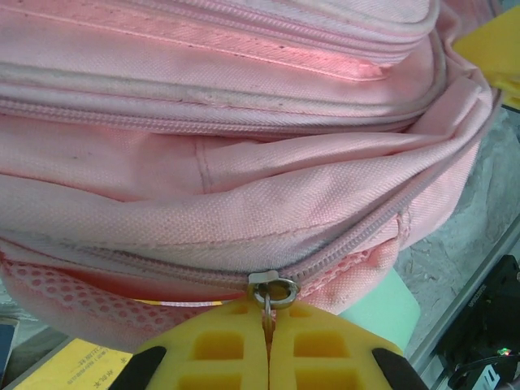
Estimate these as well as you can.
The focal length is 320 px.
the yellow book seen at x=78, y=365 depth along approach from the jaw tips: 0.05 meters
the yellow book seen at x=78, y=365 left or right of hand: Left
the yellow book seen at x=78, y=365 vertical displacement from fingertip boresight, wrist camera: Down by 0.10 meters
